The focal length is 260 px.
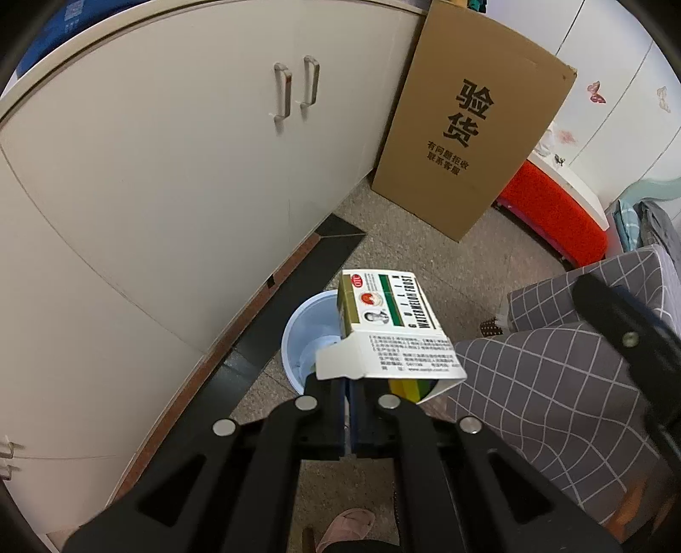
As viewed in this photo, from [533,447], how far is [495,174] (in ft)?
2.614

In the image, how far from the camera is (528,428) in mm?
212

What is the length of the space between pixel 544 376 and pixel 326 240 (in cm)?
79.4

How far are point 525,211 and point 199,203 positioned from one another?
135.0 centimetres

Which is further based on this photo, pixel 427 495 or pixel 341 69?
pixel 341 69

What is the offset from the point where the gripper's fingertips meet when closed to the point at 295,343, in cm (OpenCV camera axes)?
(-10.3, 9.4, 42.9)

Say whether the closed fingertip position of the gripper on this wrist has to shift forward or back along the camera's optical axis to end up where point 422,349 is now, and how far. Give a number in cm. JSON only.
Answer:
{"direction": "back", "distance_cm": 2.2}

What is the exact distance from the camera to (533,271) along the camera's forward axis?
1.032 meters

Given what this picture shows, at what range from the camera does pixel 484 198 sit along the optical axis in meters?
0.795

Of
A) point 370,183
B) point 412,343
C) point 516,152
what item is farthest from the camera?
point 370,183

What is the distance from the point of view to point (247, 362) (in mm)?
697

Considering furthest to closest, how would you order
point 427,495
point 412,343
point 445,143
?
1. point 445,143
2. point 412,343
3. point 427,495

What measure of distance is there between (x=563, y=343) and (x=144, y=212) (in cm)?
50.0

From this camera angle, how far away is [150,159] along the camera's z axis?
208mm

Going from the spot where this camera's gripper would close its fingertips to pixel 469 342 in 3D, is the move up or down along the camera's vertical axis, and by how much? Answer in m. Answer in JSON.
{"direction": "down", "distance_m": 0.055}

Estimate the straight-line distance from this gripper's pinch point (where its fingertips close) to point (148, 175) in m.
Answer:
0.286

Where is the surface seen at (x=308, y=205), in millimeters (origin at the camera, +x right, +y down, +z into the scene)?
(-91, -214, 685)

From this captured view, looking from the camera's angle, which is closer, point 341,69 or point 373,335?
point 373,335

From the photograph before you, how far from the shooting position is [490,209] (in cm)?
115.3

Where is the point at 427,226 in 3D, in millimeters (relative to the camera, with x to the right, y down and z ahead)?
(347, -238, 1017)

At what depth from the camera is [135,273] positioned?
0.901 feet

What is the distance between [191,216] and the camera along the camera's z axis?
0.328m

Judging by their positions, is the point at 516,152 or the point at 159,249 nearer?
the point at 159,249

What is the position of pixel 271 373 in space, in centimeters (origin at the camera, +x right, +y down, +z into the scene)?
(-19.9, 25.2, 69.3)

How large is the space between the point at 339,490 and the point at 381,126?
114.4 centimetres

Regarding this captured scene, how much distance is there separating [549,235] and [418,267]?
2.729ft

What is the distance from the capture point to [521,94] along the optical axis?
442mm
